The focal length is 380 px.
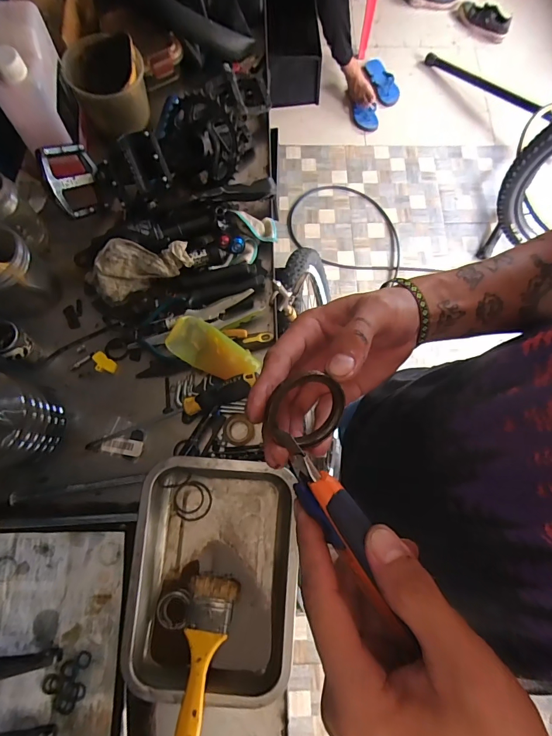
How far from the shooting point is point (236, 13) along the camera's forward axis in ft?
2.21

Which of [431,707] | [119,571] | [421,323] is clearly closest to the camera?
[431,707]

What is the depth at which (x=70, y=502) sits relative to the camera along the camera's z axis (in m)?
0.49

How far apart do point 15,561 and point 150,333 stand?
1.094 feet

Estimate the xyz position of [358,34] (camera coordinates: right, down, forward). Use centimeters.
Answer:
(43.7, -177.0, 201.2)

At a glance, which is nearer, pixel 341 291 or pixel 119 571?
pixel 119 571

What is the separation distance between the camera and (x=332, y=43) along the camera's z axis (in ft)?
5.18

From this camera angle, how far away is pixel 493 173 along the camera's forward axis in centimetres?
175.0

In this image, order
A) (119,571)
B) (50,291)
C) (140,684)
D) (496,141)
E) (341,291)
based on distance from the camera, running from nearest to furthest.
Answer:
(140,684), (119,571), (50,291), (341,291), (496,141)

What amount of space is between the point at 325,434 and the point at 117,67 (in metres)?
0.66

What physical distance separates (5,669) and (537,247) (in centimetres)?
68.9

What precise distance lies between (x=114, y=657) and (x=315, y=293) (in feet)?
3.33

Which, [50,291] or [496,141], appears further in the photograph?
[496,141]

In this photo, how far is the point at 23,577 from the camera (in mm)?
464

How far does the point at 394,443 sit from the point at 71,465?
41.7 centimetres

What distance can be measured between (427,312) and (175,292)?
388mm

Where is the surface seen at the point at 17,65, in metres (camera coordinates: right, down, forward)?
(-0.304, -0.357, 0.446)

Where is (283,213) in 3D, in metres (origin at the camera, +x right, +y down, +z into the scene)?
(0.032, -0.671, 1.648)

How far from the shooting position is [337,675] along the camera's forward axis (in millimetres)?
168

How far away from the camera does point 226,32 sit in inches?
24.68

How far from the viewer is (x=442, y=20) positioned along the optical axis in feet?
6.36

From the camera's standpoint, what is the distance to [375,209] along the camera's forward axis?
5.479ft

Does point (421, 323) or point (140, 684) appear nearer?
point (421, 323)
